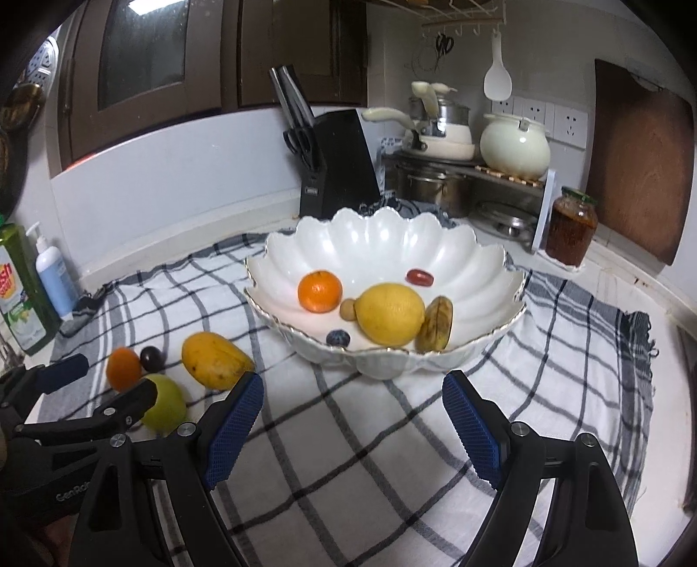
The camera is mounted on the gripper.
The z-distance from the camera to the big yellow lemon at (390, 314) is 21.9 cm.
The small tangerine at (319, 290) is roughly 4.7 cm across.
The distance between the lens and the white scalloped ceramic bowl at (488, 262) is 29.4 cm.
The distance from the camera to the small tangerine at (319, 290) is 27.1 cm.
